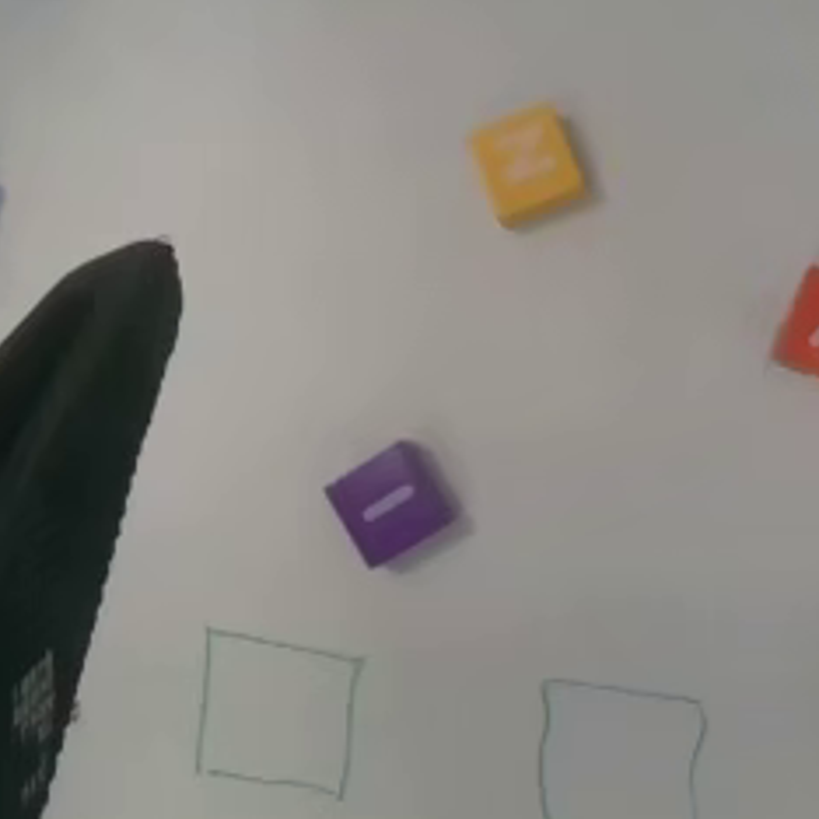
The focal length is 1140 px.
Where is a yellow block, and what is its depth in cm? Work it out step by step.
Location: (533, 180)
Edges: (508, 116), (545, 210)
Size in pixels = √((545 − 508)² + (210 − 116)²) = 101 px
Real size ≈ 3.3 cm
Distance = focal length × real size / size in pixels = 1140 × 3.3 / 101 = 37.2 cm
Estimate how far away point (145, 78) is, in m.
0.39
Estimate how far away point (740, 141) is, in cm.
36.8
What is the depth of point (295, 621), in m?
0.37
